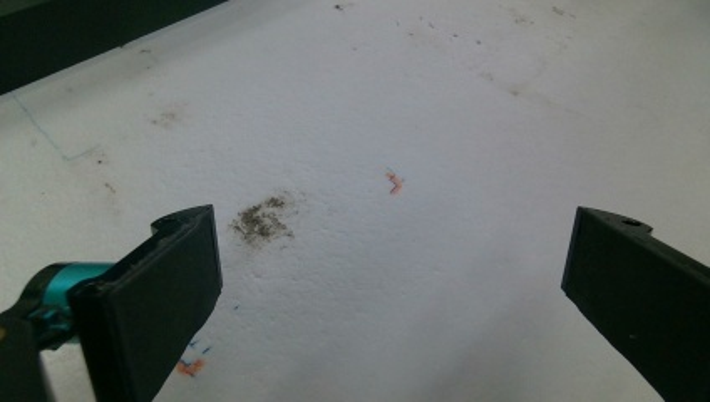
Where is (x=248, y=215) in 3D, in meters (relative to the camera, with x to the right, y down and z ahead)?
(-0.042, 0.005, 0.143)

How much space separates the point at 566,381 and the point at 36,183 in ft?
0.688

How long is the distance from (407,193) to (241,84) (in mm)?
102

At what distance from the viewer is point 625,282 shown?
76 mm

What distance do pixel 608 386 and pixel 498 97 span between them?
13.6 centimetres

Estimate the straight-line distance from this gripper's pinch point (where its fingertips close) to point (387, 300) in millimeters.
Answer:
31

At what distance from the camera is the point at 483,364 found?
0.118m

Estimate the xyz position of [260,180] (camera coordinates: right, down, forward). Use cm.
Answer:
(-4.0, -0.9, 15.2)

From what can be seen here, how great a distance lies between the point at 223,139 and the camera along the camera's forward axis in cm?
16.3

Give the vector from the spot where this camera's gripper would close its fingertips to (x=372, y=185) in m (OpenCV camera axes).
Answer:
(-0.002, -0.014, 0.041)

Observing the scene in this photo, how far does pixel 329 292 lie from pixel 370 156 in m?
0.065

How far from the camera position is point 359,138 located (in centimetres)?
16.9

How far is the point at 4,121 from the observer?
162mm

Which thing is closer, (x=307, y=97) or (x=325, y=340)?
(x=325, y=340)

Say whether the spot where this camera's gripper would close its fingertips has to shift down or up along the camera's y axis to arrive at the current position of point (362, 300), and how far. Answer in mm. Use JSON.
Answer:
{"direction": "down", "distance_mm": 27}

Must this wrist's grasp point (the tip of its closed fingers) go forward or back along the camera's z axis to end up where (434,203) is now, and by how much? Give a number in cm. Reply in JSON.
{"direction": "forward", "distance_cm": 3.8}

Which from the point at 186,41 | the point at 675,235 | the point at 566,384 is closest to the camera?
the point at 566,384

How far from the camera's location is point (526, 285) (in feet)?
0.440

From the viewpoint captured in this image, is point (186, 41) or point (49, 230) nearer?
point (49, 230)

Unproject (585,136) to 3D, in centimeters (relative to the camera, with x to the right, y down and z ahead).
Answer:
(11.4, -3.2, 17.9)

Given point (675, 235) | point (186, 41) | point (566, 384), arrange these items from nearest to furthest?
1. point (566, 384)
2. point (675, 235)
3. point (186, 41)

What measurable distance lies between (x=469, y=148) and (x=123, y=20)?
0.618ft

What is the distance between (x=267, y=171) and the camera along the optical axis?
0.509 feet

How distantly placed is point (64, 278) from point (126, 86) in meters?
0.144

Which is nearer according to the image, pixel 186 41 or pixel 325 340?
pixel 325 340

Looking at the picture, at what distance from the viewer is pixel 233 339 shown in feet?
0.385

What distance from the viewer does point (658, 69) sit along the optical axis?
8.46 inches
